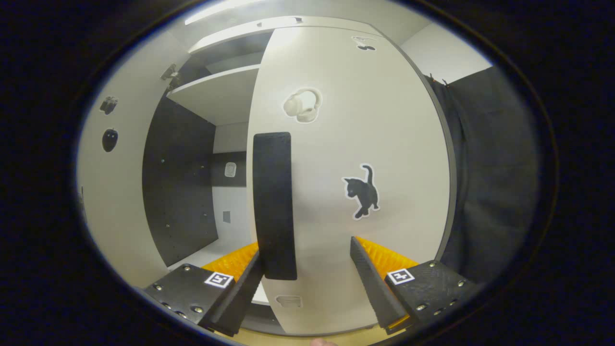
Compute the depth of the dark back panel at (180, 187) in camera coordinates. (in mm) Answer in JSON. Answer: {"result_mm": 272}
Compute the depth of the white shelf at (216, 91) in camera coordinates. (in mm) Answer in JSON. Answer: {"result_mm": 239}
Compute the depth of point (350, 151) in camera coordinates. (in mm) Answer in JSON. Answer: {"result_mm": 147}
Compute the depth of point (426, 143) in camera coordinates. (in mm) Answer in JSON. Answer: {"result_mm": 144}
